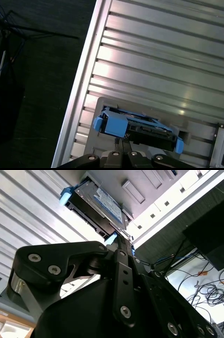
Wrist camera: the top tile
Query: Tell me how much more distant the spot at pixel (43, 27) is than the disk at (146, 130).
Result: About 96.7 centimeters further away.
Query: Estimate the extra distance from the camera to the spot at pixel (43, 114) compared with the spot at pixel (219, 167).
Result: About 81.4 centimeters further away.
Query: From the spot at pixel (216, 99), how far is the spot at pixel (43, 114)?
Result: Roughly 112.9 centimeters.
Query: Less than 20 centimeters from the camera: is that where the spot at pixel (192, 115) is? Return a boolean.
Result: false
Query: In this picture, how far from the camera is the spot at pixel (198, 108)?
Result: I'd estimate 33.8 centimeters.
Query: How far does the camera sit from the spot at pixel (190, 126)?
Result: It's roughly 33.5 centimeters from the lens.
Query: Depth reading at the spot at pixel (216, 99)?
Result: It's 33.8 centimeters away.
